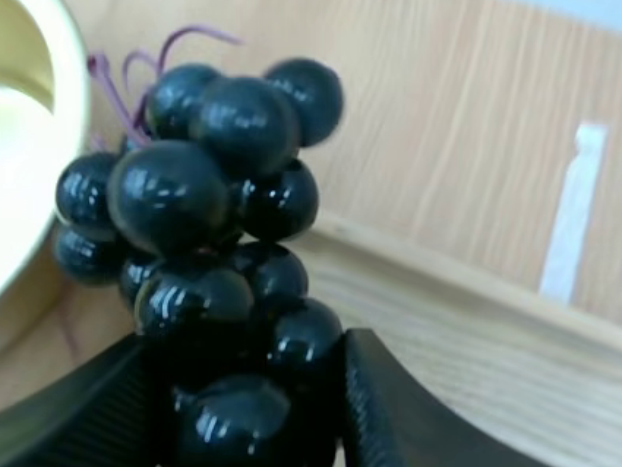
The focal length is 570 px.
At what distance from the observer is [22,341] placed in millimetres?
204

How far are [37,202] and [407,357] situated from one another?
126 millimetres

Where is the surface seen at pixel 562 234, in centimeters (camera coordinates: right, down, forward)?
(9.9, 0.0, 22.2)

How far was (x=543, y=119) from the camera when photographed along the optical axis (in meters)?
0.240

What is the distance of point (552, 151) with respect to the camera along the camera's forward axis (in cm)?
23.5

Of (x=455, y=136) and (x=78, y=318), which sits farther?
(x=455, y=136)

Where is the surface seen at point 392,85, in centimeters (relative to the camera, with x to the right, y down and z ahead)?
(3.6, -6.5, 24.5)

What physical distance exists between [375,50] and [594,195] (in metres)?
0.112

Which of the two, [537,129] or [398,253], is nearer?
[398,253]

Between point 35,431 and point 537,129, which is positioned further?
point 537,129

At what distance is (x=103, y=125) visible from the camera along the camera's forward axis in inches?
9.09

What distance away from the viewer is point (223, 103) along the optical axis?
98 mm

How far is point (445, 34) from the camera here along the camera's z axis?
0.255 metres

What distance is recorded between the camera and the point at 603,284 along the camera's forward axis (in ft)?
0.705

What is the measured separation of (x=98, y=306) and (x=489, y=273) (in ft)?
0.479

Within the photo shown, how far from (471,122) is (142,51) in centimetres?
14.8

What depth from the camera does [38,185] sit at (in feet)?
0.485

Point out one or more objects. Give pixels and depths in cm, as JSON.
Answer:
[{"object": "grapes", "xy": [211, 283], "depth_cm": 9.6}]
